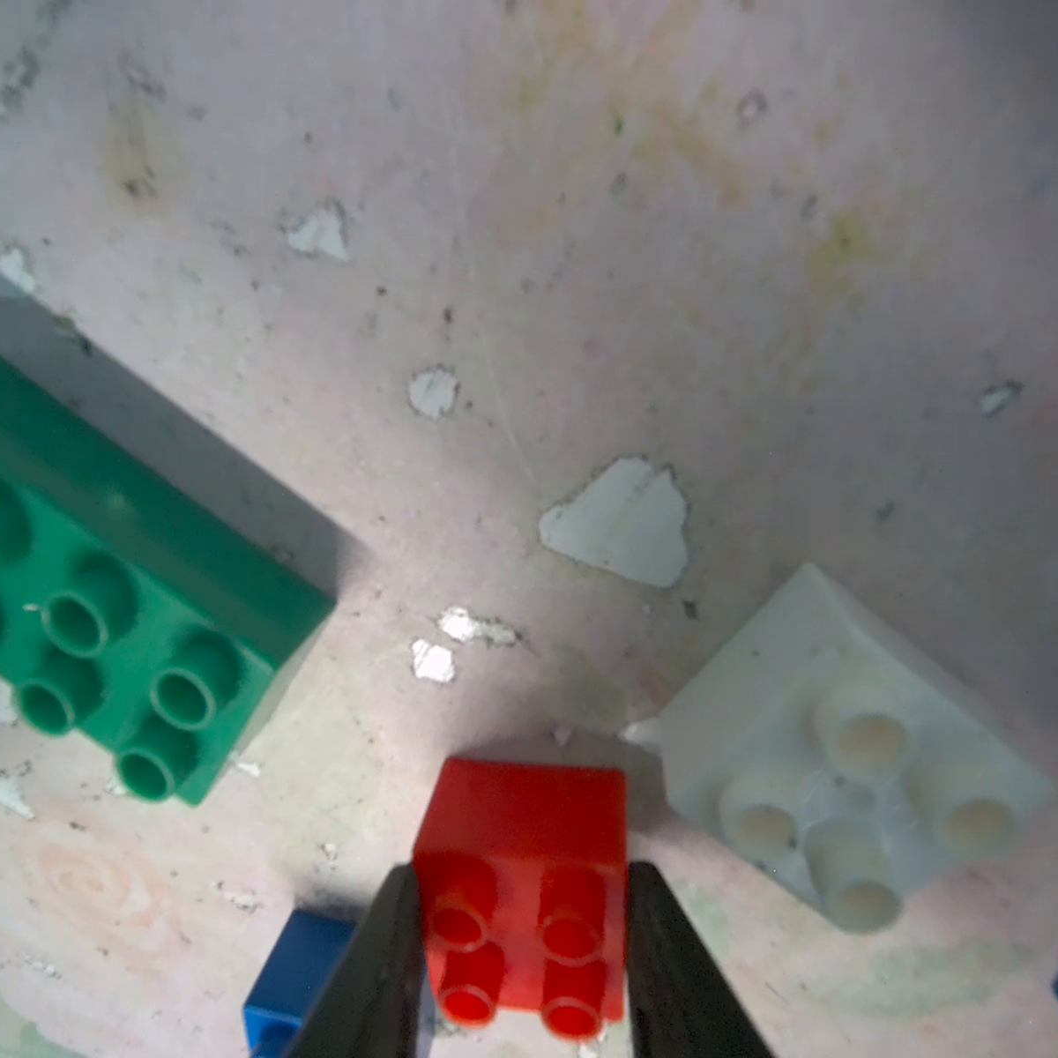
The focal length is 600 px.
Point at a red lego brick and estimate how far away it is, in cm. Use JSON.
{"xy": [521, 831], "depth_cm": 9.1}
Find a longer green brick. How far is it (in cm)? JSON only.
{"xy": [56, 570], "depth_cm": 8.0}
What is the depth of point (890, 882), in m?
0.073
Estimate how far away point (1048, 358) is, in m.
0.071
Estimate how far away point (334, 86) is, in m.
0.074
